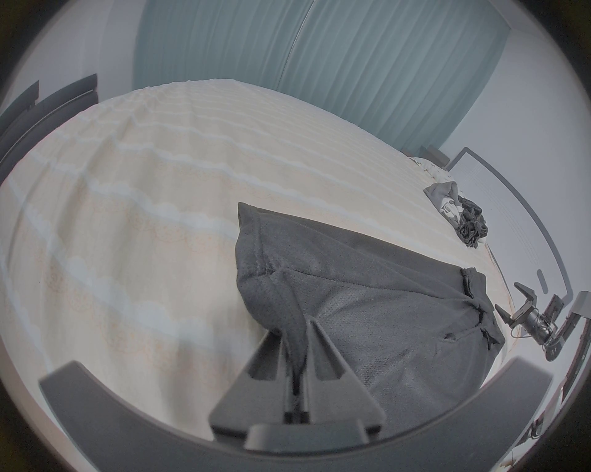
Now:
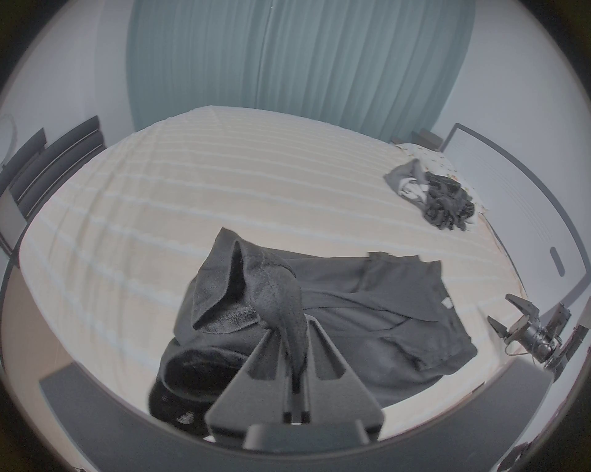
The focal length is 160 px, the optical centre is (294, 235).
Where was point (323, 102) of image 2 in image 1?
[348, 100]
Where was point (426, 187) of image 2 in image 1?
[461, 209]
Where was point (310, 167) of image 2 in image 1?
[382, 171]
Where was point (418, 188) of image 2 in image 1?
[455, 208]
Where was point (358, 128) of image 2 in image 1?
[375, 133]
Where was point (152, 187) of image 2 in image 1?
[222, 148]
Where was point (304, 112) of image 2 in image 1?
[326, 105]
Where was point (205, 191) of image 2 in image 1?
[314, 176]
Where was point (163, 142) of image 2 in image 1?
[202, 98]
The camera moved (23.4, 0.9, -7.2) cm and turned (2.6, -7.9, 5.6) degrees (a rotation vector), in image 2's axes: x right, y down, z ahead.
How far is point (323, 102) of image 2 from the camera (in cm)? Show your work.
In image 1: (348, 100)
Lens distortion: too large to triangulate
Estimated depth ≈ 110.9 cm
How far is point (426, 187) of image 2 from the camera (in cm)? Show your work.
In image 1: (461, 209)
Lens distortion: too large to triangulate
Estimated depth ≈ 40.2 cm
